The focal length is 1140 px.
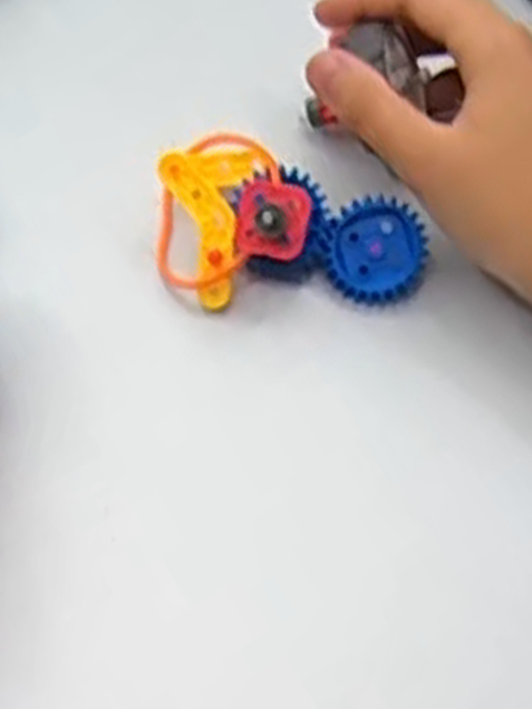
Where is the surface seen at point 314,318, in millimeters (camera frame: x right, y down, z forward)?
(18, -13, 439)

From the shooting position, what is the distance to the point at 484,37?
419 millimetres

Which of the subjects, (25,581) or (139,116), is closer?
(25,581)

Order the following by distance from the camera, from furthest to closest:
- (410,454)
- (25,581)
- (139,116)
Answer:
(139,116) > (410,454) > (25,581)

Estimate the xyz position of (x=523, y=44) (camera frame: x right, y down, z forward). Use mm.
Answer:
(86, -103, 413)

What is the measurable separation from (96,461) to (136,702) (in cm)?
8.7

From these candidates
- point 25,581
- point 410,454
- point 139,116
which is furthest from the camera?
point 139,116

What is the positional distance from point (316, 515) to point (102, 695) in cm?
10.1

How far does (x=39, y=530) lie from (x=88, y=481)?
1.00 inches

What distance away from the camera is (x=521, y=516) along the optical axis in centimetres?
41.6

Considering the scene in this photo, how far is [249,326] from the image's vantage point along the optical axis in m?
0.44

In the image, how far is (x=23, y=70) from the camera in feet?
1.62

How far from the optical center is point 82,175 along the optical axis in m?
0.47

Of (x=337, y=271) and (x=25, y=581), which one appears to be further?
(x=337, y=271)

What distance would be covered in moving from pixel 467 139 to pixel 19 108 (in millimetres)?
187

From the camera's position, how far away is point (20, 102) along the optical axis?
48.6cm

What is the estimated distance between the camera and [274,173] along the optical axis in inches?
17.52

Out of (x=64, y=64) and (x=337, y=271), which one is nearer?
(x=337, y=271)

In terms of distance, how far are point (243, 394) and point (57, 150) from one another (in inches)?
5.36

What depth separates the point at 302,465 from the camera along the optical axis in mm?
419

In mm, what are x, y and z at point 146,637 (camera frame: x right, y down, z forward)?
(-41, 98, 385)

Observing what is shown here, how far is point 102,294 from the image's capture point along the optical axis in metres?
0.44

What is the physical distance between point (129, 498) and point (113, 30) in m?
0.22
